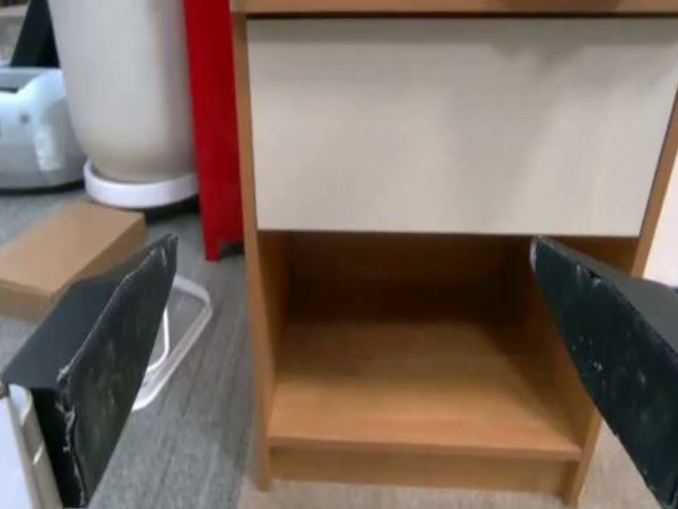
**Question:** Is the spot at pixel 393,319 farther from the camera than the spot at pixel 23,117, or is it the other way around?
(1) the spot at pixel 393,319 (2) the spot at pixel 23,117
**Answer:** 2

**Question:** What distance separates the spot at pixel 220,339 from the camera?
(1) 30.2 cm (2) 72.9 cm (3) 46.9 cm (4) 113.2 cm
**Answer:** 2

**Question:** distance camera the spot at pixel 430,407
(1) 259.9 cm (2) 119.4 cm (3) 54.9 cm (4) 565.4 cm
**Answer:** 3

**Question:** camera to the spot at pixel 78,375 distance pls
(1) 5.0 cm (2) 11.4 cm (3) 7.6 cm
**Answer:** 3

**Question:** From the camera, how far is the spot at pixel 20,299?
(1) 39.2 cm (2) 73.3 cm
**Answer:** 2

**Question:** From the camera, how far is the spot at pixel 18,93?
(1) 24.7 cm (2) 104.9 cm (3) 50.9 cm (4) 216.0 cm
**Answer:** 2

**Question:** Next, the distance between the spot at pixel 220,339 and the spot at pixel 20,299.
(1) 78.1 cm (2) 17.8 cm (3) 37.3 cm (4) 163.6 cm
**Answer:** 3

